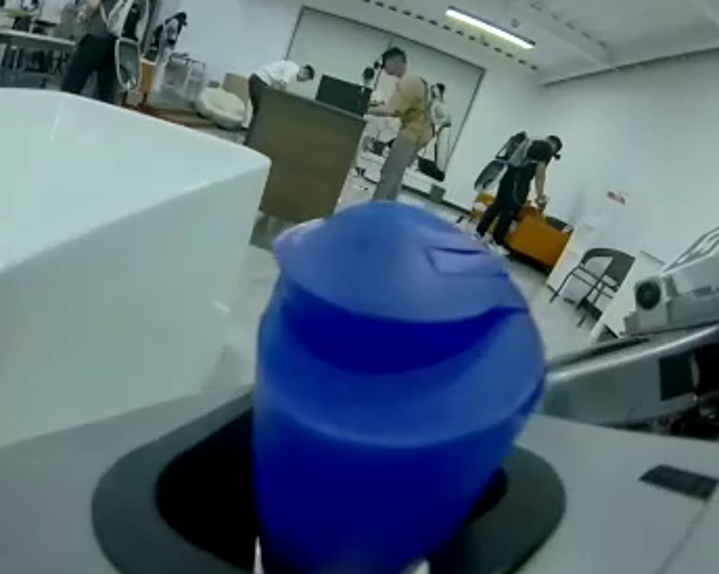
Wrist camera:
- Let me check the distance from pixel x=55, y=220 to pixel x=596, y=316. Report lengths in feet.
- 12.2 feet
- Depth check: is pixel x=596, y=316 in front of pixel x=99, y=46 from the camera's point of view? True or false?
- false
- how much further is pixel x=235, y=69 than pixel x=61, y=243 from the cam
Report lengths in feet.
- 13.5 feet
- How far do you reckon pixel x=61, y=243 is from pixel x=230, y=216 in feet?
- 1.1 feet
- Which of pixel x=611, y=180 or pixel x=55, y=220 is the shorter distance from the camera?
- pixel x=55, y=220
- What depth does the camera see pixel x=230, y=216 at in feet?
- 1.6 feet
